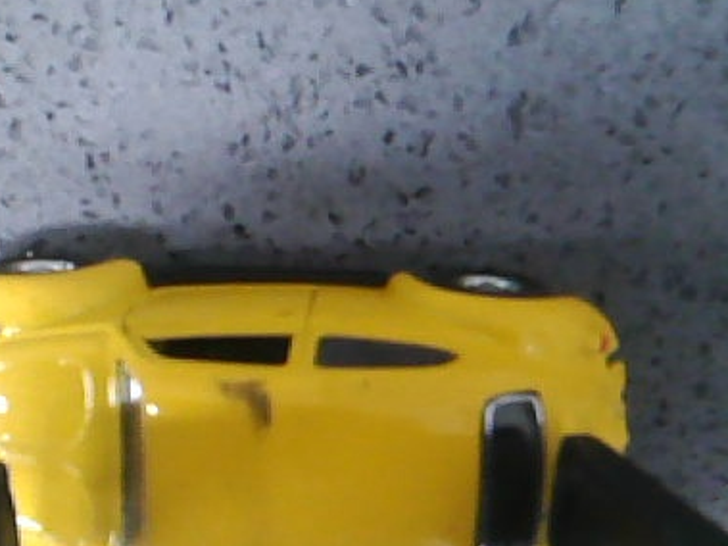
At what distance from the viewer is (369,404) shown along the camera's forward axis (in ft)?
0.39

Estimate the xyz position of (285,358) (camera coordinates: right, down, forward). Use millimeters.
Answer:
(-10, 11, 121)

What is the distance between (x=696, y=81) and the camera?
0.483 ft

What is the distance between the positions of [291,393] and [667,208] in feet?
0.23

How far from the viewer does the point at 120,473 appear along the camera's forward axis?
0.397ft

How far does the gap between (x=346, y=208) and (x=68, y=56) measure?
0.05 m

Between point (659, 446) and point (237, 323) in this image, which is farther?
point (659, 446)

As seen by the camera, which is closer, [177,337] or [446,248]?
[177,337]

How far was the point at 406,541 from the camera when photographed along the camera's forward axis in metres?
0.12

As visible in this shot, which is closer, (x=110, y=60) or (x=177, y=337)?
(x=177, y=337)

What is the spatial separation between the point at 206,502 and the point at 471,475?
34mm

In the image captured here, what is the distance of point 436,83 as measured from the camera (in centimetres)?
14.7

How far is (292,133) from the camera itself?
5.85 inches

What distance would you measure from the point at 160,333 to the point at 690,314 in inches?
3.27

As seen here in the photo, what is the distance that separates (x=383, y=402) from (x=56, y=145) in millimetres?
70

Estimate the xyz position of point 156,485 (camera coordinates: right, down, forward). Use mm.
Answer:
(-26, 27, 119)

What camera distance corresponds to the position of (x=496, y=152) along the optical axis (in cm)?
14.9

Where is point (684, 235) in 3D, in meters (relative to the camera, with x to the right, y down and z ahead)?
(0.049, -0.006, 0.152)

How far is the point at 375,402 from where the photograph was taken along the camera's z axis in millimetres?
118

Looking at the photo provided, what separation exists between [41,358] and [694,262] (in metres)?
0.10

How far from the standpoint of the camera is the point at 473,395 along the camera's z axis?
12.2cm
